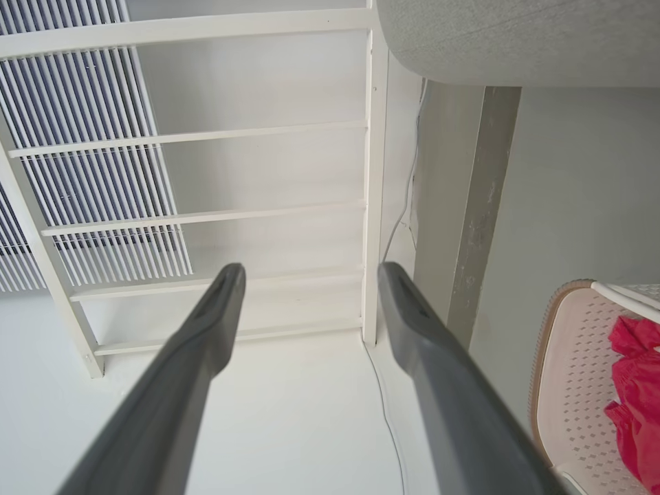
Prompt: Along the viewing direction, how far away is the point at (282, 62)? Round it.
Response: 90 cm.

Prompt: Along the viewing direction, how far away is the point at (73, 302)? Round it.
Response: 85 cm.

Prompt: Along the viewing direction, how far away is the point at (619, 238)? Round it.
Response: 48 cm.

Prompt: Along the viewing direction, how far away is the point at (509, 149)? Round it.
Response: 69 cm.

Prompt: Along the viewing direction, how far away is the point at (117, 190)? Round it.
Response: 77 cm.

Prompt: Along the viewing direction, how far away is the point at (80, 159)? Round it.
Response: 73 cm.

